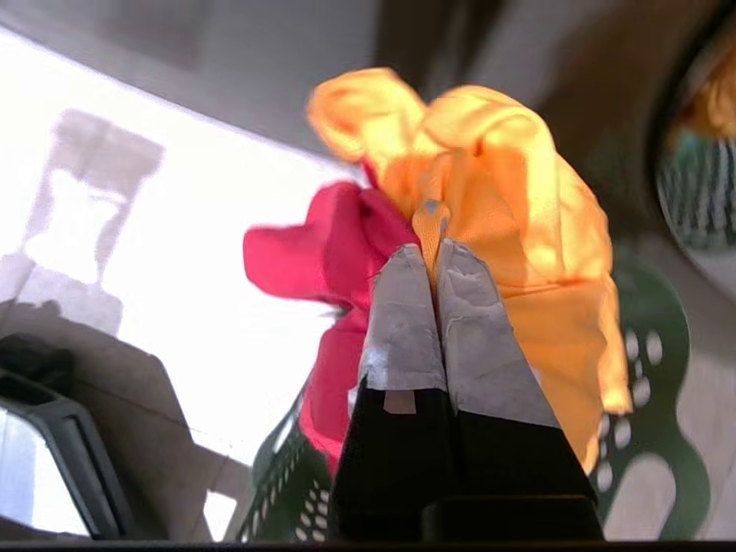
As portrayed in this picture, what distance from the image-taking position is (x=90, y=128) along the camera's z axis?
68.3cm

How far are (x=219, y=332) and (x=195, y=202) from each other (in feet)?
0.589

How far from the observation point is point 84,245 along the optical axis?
67.0cm

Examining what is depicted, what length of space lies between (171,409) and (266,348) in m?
0.146

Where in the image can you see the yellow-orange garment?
[511,177]

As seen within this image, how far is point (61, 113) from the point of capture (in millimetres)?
681

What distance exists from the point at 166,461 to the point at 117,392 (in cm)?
11.2

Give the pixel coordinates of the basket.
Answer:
(655, 383)

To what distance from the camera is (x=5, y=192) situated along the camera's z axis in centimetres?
66.8

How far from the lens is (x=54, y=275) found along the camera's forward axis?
665mm

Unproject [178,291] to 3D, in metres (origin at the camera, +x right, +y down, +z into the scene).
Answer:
(-0.253, 0.021, 0.674)

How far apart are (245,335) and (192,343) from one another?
70 mm

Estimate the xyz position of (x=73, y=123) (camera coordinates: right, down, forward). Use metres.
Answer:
(-0.395, -0.205, 0.682)

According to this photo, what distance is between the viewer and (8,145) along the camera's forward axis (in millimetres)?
673

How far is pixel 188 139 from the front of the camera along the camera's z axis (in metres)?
0.692

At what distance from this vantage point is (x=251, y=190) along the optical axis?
0.693 meters

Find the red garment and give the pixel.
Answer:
(327,252)
